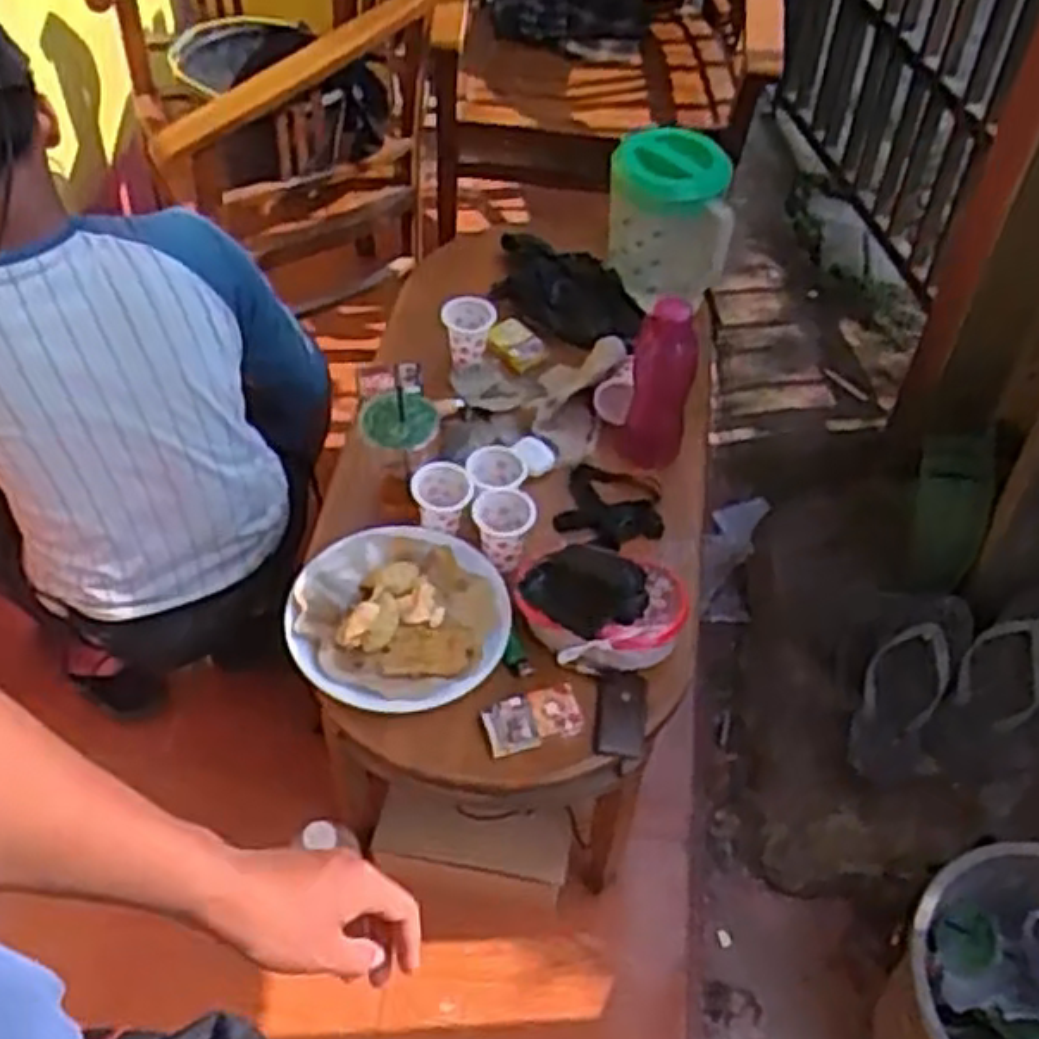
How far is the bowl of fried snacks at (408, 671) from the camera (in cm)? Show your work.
Edge pixels: (283, 620), (512, 620)
True size ≈ 26.1 cm
Apparent size = 512 - 283 = 229 px
Focal length ≈ 1110 px
Distance from the camera = focal length · true size / apparent size = 1110 · 26.1 / 229 = 126.5 cm
